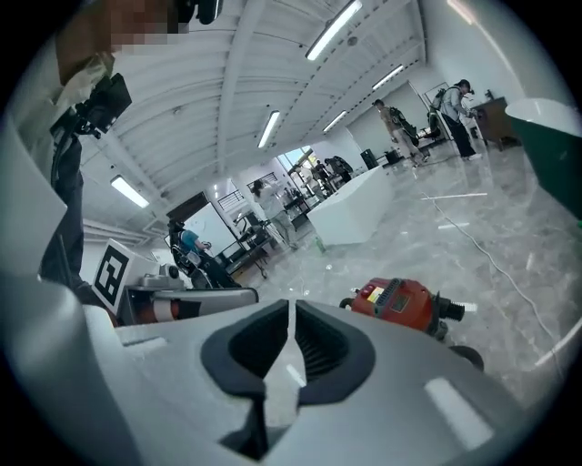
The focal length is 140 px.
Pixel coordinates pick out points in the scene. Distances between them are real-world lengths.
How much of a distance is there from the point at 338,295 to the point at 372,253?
54.8 centimetres

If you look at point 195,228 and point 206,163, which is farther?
point 206,163

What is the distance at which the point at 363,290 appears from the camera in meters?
0.452

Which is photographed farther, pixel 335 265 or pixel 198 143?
pixel 198 143

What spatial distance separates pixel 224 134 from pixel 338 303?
3.286 meters

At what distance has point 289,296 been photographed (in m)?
1.478

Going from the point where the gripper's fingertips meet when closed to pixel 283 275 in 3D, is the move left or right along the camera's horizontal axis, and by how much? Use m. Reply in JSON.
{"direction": "left", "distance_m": 0.129}

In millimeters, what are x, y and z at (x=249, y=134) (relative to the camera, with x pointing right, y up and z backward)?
(-1082, 2486, -2985)

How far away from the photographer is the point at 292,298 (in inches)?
55.68

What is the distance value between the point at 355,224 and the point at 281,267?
4.961ft

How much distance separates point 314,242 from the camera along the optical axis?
2514 mm

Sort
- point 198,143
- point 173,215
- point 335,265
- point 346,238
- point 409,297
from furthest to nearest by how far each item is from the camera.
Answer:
point 173,215 → point 198,143 → point 346,238 → point 335,265 → point 409,297

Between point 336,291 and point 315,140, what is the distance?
248.21 inches

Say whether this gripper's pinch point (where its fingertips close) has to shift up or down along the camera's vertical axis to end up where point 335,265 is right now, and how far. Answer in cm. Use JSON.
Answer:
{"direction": "down", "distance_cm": 32.7}

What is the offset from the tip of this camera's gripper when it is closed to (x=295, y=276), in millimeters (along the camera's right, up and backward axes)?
(49, -561, -1716)

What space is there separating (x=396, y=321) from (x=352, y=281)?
86.6 cm

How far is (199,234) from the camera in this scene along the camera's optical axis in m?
2.247

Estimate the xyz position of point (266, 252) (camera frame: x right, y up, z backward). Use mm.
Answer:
(-727, -612, -3896)

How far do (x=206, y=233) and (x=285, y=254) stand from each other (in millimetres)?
1643

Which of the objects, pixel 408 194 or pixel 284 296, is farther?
pixel 408 194

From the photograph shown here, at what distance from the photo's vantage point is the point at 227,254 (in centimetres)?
428.0

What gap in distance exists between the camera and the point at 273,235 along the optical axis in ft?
14.013

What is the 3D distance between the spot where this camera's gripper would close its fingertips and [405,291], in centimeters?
43.3

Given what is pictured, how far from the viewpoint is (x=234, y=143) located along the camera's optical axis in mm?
2969

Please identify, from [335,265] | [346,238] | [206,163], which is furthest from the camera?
[206,163]

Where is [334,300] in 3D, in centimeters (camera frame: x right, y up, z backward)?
(34.5, -56.7, -102.3)

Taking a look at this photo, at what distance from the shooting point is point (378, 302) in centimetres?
32.9
